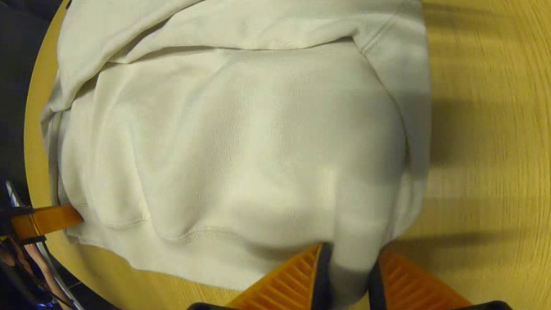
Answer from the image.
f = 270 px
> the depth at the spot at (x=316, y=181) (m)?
0.124 m
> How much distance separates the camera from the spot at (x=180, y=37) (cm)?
15.4 cm
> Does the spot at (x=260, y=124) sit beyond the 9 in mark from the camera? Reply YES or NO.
NO
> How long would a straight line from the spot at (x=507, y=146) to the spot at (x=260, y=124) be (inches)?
5.3 in
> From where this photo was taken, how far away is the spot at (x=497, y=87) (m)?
0.103 m
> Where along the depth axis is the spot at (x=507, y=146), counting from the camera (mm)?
101 mm
